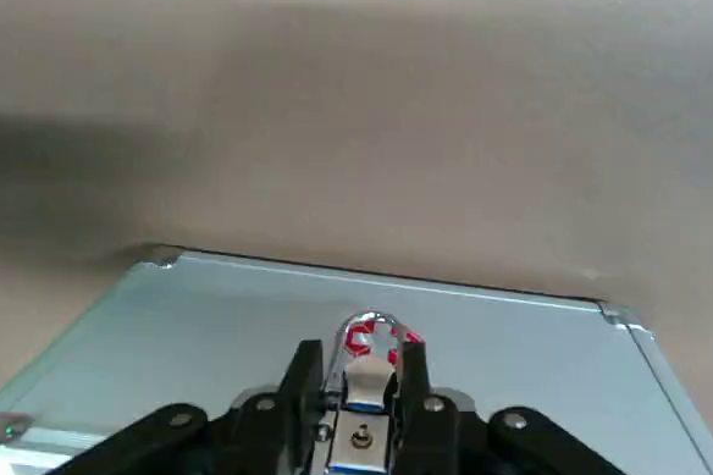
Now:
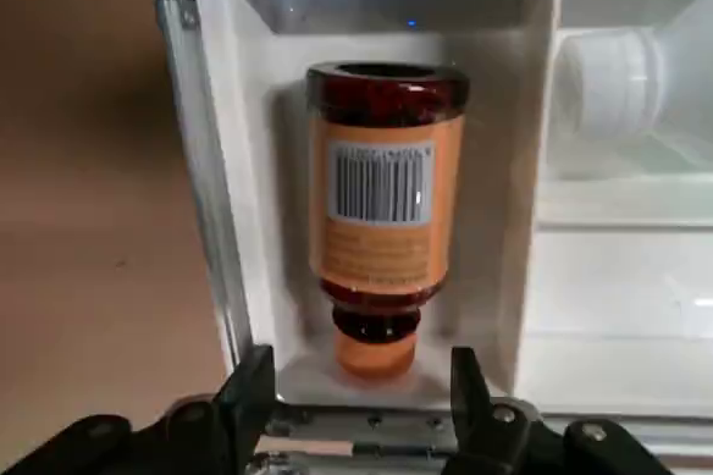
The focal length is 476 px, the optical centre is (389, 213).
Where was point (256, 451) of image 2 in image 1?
on the gripper
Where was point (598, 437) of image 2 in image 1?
on the gripper
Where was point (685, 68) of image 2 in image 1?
out of view
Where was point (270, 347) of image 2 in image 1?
on the gripper
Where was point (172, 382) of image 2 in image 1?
out of view
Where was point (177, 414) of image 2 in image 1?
on the gripper
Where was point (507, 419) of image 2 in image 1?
on the gripper
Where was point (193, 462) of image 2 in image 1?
on the gripper
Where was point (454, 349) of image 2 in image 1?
on the gripper
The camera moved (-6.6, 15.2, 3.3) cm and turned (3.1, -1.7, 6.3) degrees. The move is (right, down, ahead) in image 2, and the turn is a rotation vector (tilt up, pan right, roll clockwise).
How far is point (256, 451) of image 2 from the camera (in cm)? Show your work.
Match in image 1: it moves with the camera, so can't triangulate
Depth by eye ~ 16.2 cm
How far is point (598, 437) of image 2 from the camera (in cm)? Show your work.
Match in image 1: it moves with the camera, so can't triangulate
Depth by eye ~ 9.5 cm
